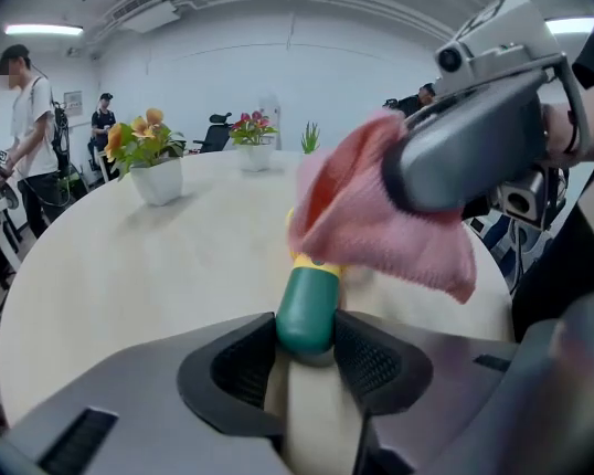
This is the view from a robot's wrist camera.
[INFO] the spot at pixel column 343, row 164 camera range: 6.7 cm
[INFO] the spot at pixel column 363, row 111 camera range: 210.6 cm
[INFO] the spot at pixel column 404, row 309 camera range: 12.9 cm
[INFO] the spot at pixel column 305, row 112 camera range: 219.7 cm
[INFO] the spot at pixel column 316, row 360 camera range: 9.6 cm
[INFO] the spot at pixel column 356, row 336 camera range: 5.9 cm
